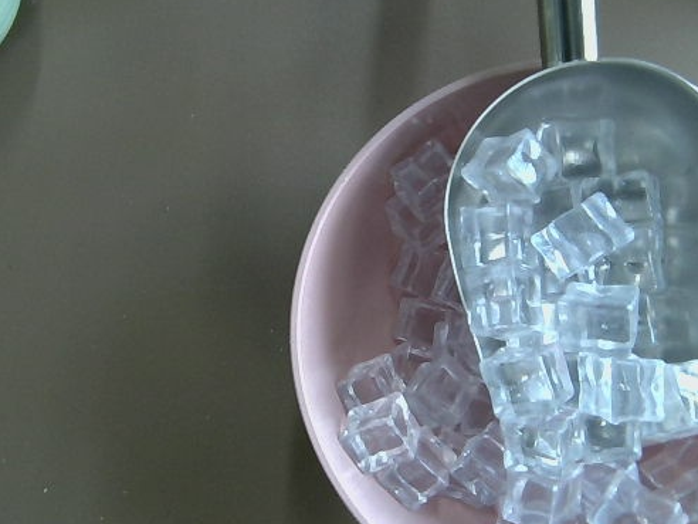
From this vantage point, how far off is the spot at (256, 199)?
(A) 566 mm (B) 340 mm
B
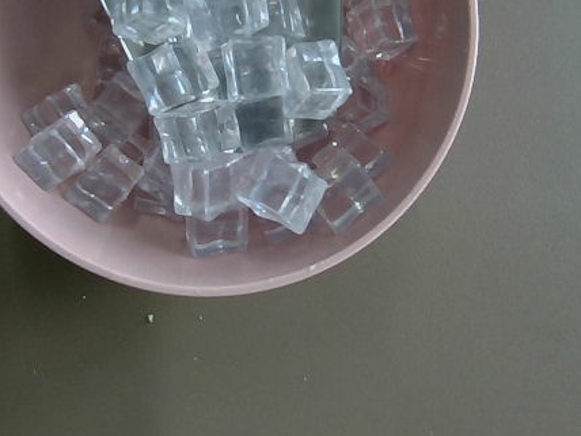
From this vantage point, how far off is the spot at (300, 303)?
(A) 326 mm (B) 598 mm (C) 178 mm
A
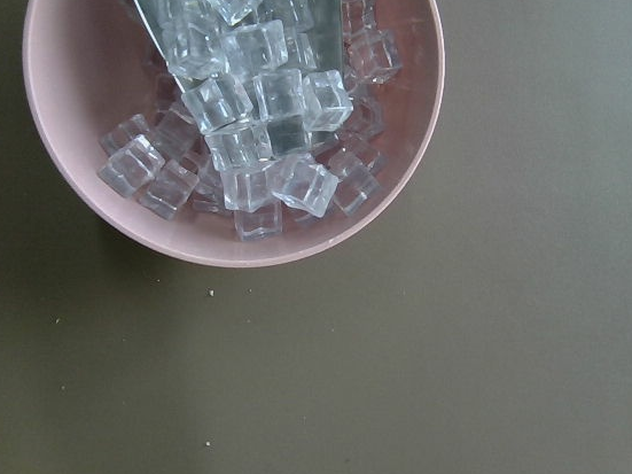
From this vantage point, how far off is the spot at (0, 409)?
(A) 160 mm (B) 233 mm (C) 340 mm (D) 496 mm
C
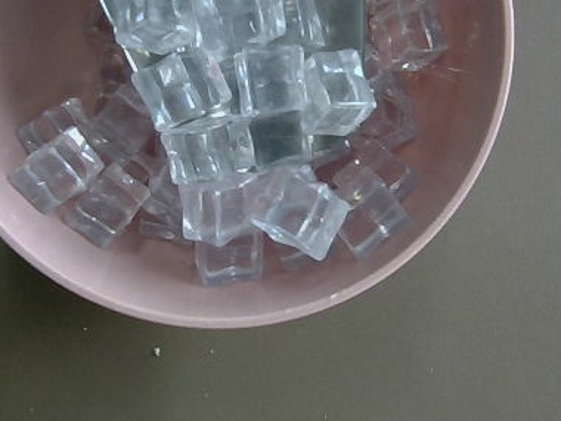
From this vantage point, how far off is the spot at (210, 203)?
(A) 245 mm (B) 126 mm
A
